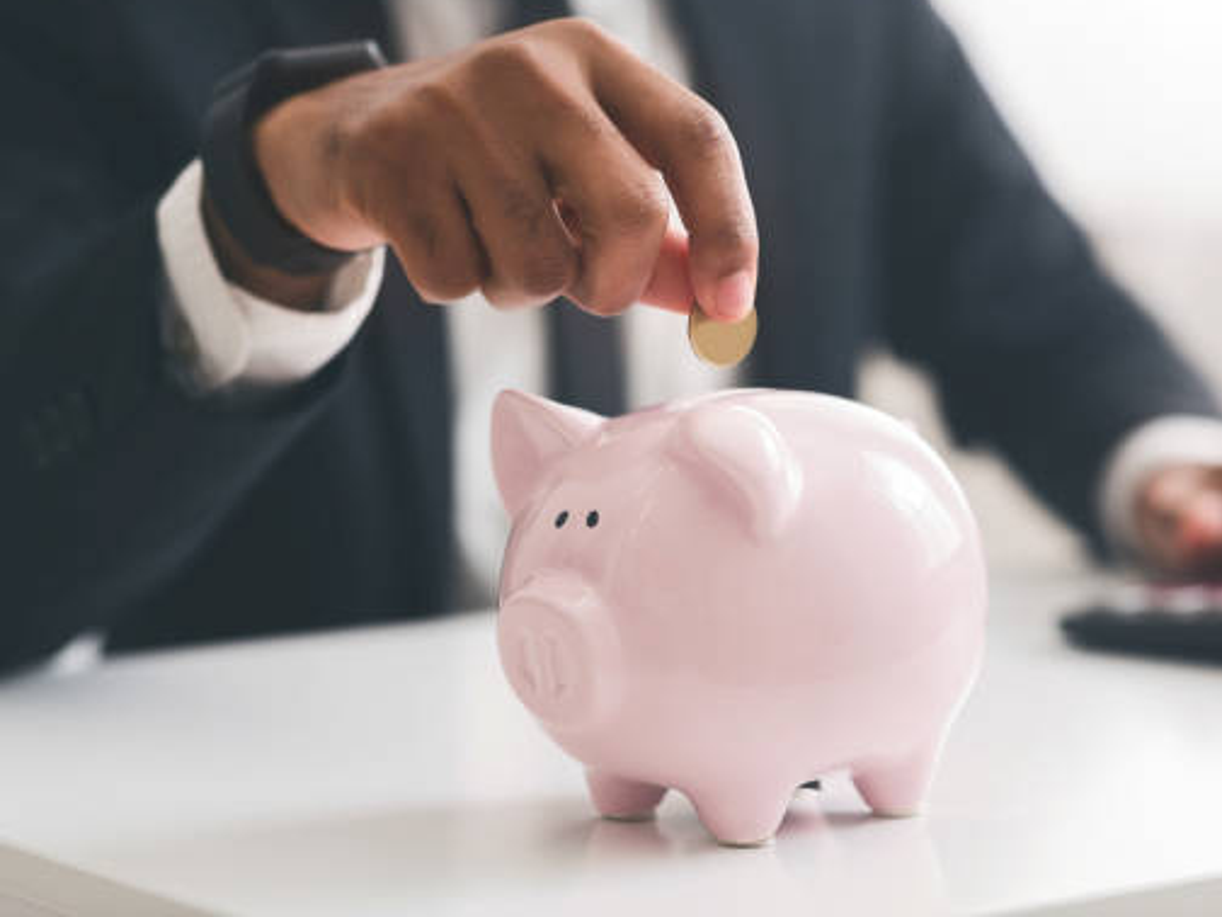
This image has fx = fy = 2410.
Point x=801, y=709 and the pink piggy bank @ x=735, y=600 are 39mm apart.
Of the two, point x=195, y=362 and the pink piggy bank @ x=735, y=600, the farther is point x=195, y=362.
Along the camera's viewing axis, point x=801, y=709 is 719mm out.
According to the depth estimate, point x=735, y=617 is 712mm from the camera.
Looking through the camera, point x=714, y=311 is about 746mm away.
